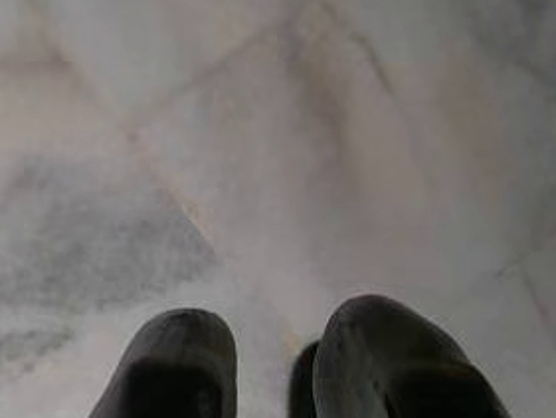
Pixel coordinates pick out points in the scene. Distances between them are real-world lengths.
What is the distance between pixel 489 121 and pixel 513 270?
128 mm

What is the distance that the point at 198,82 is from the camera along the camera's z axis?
0.697 m

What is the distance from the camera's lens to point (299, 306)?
0.674 meters

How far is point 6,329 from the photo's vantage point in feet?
2.161

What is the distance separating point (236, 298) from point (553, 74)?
0.331m

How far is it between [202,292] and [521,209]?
0.911 feet

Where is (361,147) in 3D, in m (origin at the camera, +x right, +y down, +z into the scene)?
(0.069, -0.051, 0.696)

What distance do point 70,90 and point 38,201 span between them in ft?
0.325

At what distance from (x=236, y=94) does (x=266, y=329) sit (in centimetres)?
20.2

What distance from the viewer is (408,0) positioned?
0.717 meters

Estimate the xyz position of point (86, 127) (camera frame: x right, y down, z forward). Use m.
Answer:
(-0.164, -0.068, 0.686)

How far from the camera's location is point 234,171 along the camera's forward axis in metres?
0.687

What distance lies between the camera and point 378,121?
701 millimetres

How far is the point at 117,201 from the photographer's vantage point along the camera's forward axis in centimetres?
67.8

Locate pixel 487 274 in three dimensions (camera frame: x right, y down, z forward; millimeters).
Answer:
(175, 56, 688)

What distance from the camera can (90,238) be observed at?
0.672 meters

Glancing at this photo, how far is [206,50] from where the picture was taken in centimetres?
70.1

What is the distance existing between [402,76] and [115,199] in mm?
266
